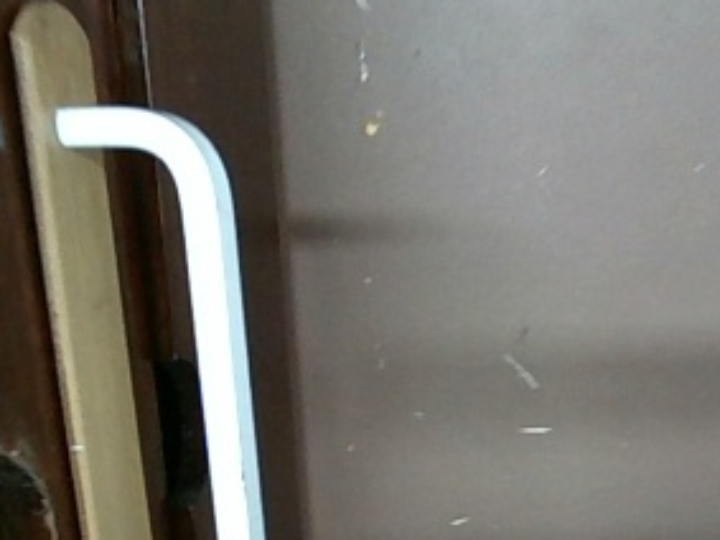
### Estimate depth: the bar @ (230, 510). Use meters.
Depth: 0.221 m.

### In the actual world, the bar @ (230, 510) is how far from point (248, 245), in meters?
0.127 m or so.

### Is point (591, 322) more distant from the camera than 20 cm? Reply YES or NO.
YES

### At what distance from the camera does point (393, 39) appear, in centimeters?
I'd estimate 35.4 cm.

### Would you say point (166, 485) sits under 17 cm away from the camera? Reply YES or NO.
NO

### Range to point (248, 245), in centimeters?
About 33.2 cm.

